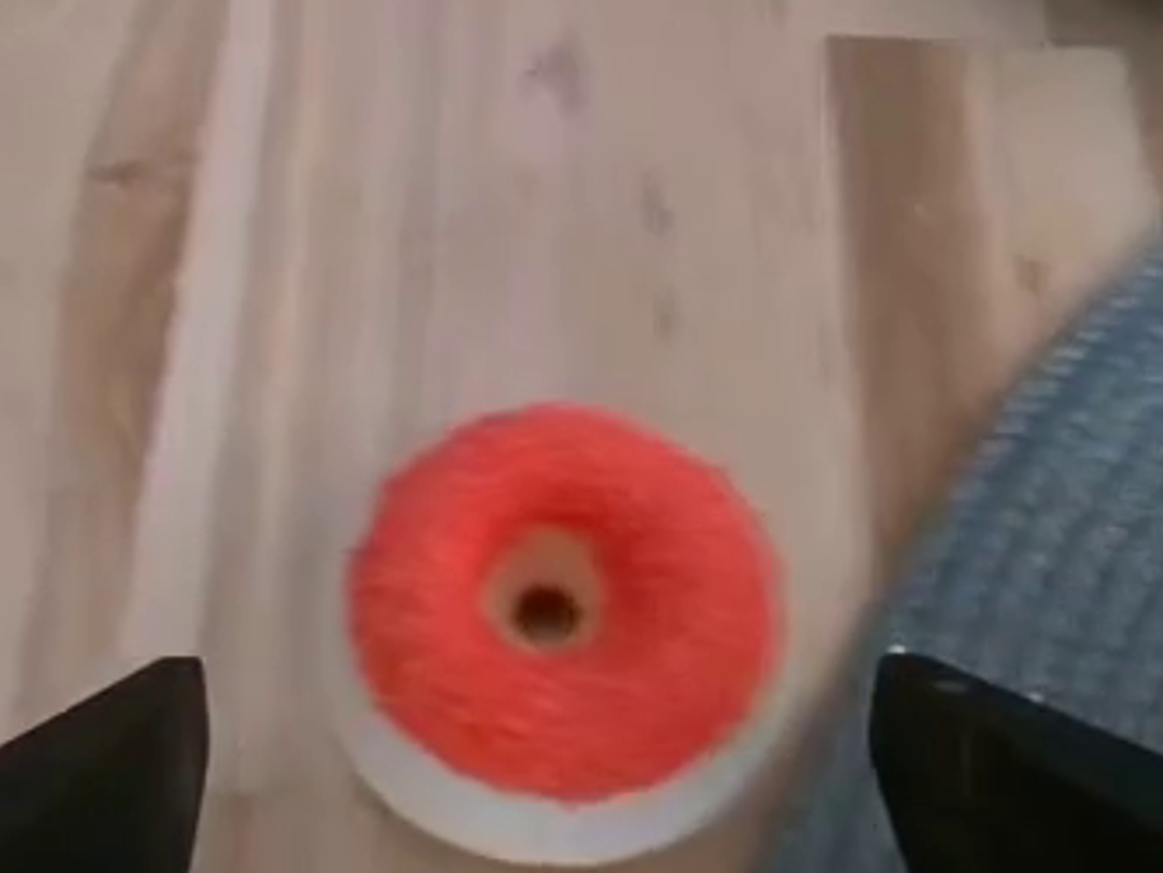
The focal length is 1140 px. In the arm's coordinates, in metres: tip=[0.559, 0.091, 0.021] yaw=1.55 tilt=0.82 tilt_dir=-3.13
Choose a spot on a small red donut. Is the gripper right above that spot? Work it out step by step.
Small red donut: pixel (560, 630)
Where the gripper would land: (549, 700)
Gap right in the picture: about 0.002 m
Gap up in the picture: about 0.009 m
Picture right, in the arm's axes = (cos(yaw), sin(yaw)) = (cos(1.55), sin(1.55)) = (0.021, 1.000)
Picture up, in the arm's axes = (-sin(yaw), cos(yaw)) = (-1.000, 0.021)
Move = gap right * picture right + gap up * picture up = 0.002 * (0.021, 1.000) + 0.009 * (-1.000, 0.021) = (-0.009, 0.002) m
Goal = tip + move = (0.559, 0.091) + (-0.009, 0.002) = (0.550, 0.093) m
Distance to move = sqrt((-0.009)^2 + 0.002^2) = 0.009 m
Lined up (within 0.02 m)? 0.009 < 0.02, so yes
